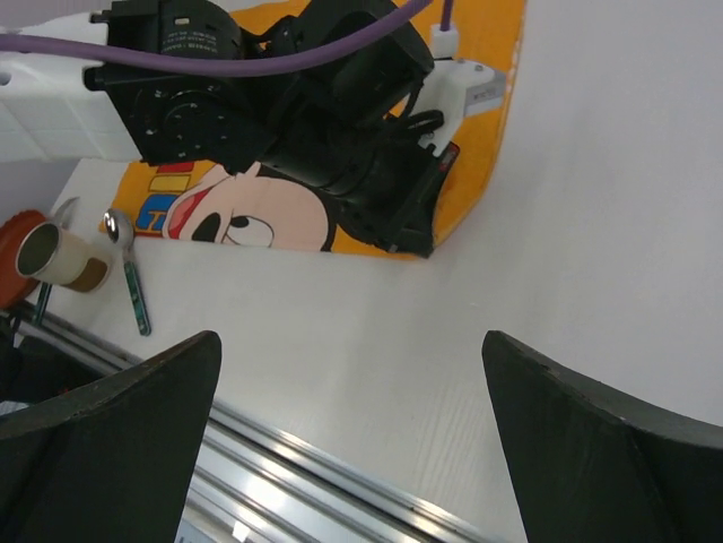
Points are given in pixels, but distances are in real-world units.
So how far is pixel (45, 102) from pixel (647, 299)? -> roughly 424 millimetres
So how far is pixel (159, 289) from pixel (468, 137)? -> roughly 420 millimetres
So how far is pixel (214, 350) from pixel (372, 319)? -> roughly 304 millimetres
Give me the range from the camera to pixel (647, 299). -> It's about 355 millimetres away.
Estimate the distance from the camera to pixel (214, 350). -> Approximately 143 millimetres.
Give me the depth of pixel (45, 102). -> Roughly 212 millimetres from the viewpoint.
